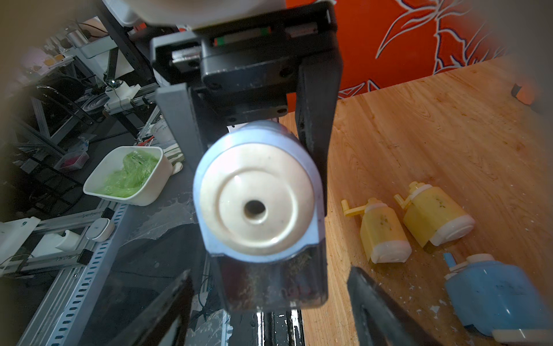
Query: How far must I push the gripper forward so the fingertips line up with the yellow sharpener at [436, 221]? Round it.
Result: Close to 0.15m.
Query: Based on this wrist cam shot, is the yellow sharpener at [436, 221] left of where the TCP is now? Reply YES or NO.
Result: NO.
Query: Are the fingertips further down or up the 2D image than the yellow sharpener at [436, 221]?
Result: The fingertips are further down in the 2D image.
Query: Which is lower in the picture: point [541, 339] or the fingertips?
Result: Point [541, 339] is lower in the picture.
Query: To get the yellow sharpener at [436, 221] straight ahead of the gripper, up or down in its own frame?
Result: Move down.
